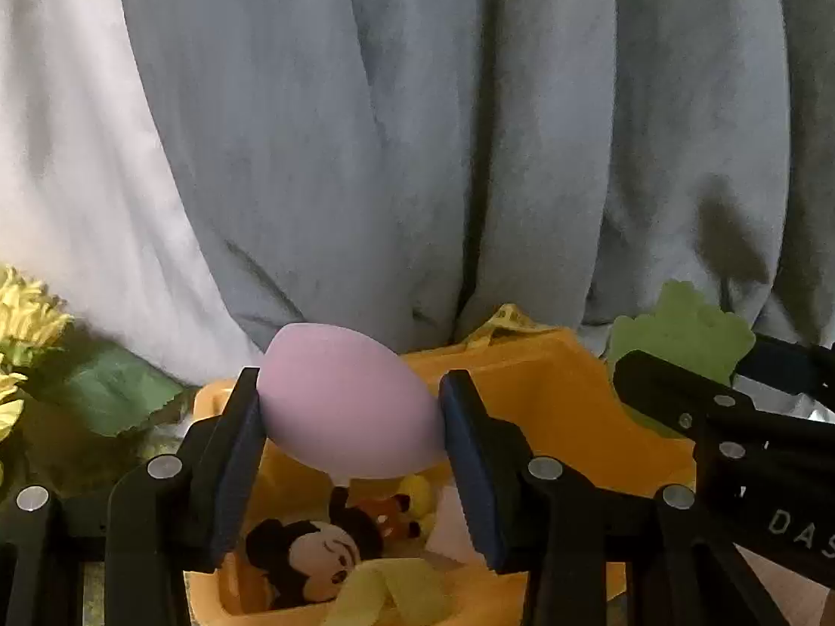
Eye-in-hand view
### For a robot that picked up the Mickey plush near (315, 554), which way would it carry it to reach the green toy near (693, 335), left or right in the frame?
Right

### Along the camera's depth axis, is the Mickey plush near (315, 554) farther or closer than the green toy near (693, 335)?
Farther

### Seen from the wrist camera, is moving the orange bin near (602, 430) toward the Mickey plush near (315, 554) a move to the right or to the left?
Left

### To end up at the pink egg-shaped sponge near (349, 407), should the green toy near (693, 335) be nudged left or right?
Left

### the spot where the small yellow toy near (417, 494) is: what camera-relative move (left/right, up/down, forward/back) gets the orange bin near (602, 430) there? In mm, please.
131 millimeters left / 58 millimeters down / 40 millimeters forward

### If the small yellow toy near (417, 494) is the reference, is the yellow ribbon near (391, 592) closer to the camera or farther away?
Closer

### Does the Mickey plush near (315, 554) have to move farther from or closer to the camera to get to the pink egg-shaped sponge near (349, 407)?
Closer

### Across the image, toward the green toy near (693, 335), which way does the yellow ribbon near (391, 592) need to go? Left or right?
Right

